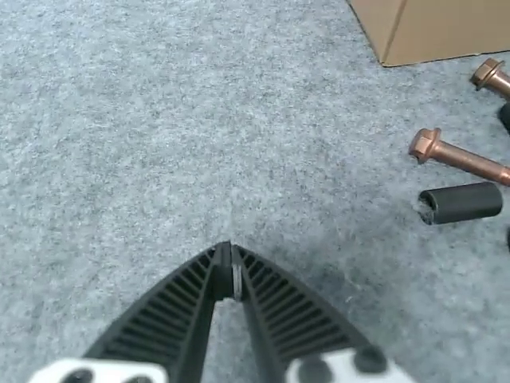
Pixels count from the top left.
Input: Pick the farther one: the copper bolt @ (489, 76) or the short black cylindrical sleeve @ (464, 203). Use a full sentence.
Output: From the camera's viewpoint, the farther of the copper bolt @ (489, 76) and the short black cylindrical sleeve @ (464, 203) is the copper bolt.
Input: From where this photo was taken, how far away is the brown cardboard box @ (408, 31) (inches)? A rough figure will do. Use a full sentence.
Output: The estimated depth of the brown cardboard box @ (408, 31) from the camera is 8 in.
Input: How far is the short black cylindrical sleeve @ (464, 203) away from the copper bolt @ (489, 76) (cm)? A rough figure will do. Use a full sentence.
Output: A string stretched from the short black cylindrical sleeve @ (464, 203) to the copper bolt @ (489, 76) would measure 10 cm.
